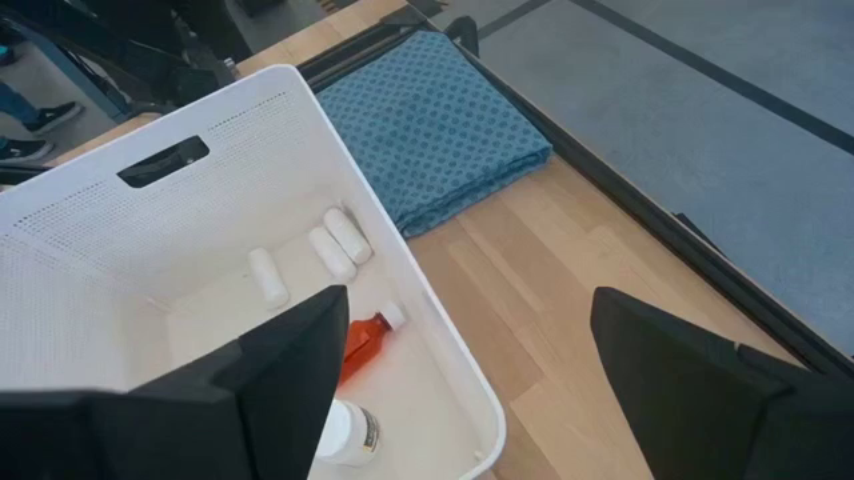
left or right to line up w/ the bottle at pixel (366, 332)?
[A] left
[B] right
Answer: A
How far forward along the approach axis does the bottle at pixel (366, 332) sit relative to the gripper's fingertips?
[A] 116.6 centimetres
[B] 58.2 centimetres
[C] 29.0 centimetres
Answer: C
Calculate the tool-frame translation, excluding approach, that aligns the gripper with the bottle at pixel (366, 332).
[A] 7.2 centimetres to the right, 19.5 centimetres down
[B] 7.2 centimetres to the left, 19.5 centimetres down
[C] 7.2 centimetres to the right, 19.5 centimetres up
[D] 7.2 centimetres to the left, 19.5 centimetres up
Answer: B
